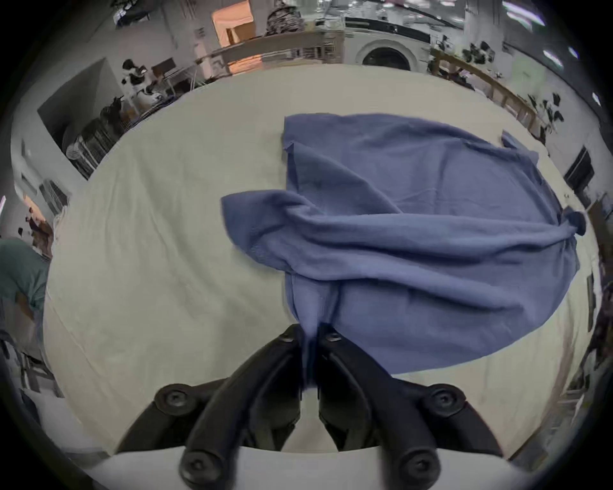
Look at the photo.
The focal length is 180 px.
Q: I want the one farther from the camera, the surface at x=206, y=102 or the surface at x=261, y=117. Return JSON.
A: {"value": "surface at x=206, y=102"}
Q: Please give distance of the surface at x=306, y=93 from the surface at x=253, y=148. I need it in cm. Round it. Return JSON.
A: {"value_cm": 21}
Q: Is the surface at x=253, y=148 less than 40 centimeters away from where the picture was taken? Return JSON.
A: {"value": true}
Q: Distance of the surface at x=306, y=93 from the lens? I need it in cm. Round it. Return JSON.
A: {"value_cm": 29}
Q: Depth reading at the surface at x=192, y=159? I need it in cm. Round it. Return JSON.
A: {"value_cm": 21}
Q: Find the distance between the surface at x=235, y=143 and the camera. I need it in cm. Round it. Return JSON.
A: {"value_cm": 21}
Q: Let me know whether the surface at x=283, y=107 is farther from the camera than 40 centimeters. Return JSON.
A: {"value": false}
